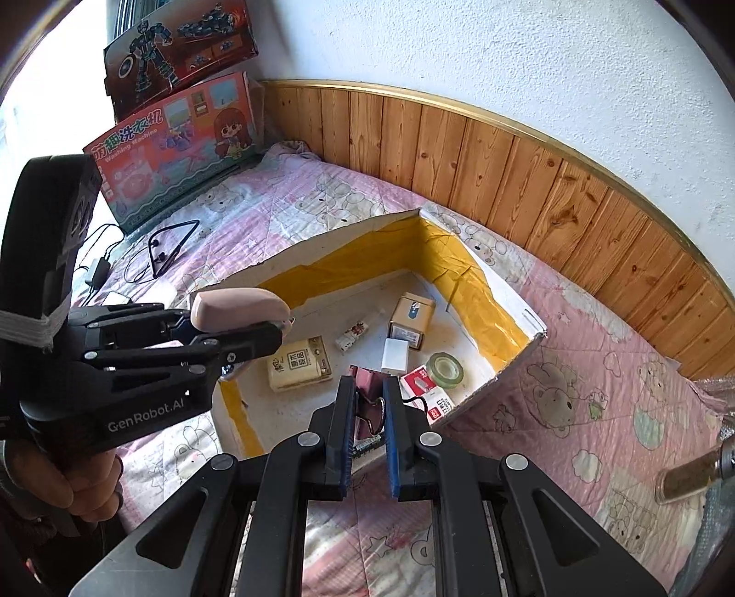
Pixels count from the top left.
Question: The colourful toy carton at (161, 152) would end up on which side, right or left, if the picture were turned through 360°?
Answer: Left

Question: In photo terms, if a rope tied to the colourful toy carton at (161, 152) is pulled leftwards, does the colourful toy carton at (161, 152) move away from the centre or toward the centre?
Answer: Away from the centre

